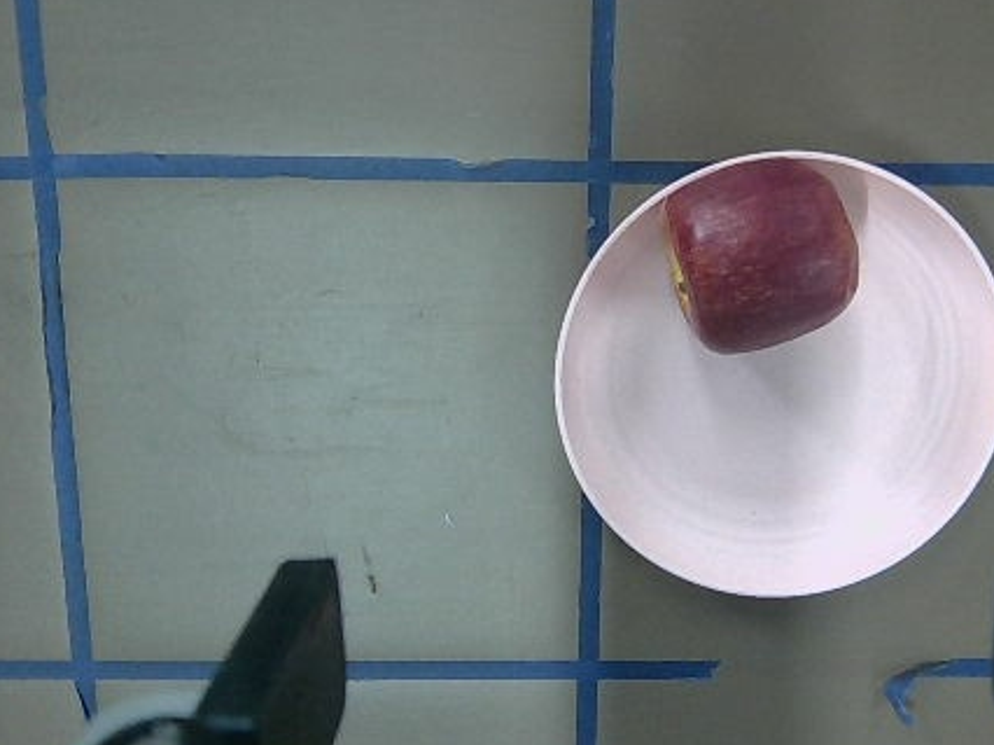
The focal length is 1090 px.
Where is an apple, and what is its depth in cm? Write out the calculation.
Location: (764, 251)
Edge pixels: (733, 167), (790, 340)
Size in the image = sqrt((790 - 733)^2 + (340 - 167)^2) = 182 px
Real size ≈ 7.0 cm
Distance = focal length * real size / size in the image = 1090 * 7.0 / 182 = 41.9 cm
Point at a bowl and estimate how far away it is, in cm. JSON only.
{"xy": [780, 472], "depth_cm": 50.1}
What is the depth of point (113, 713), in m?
0.52
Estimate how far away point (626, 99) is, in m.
0.47
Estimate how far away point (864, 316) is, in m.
0.49
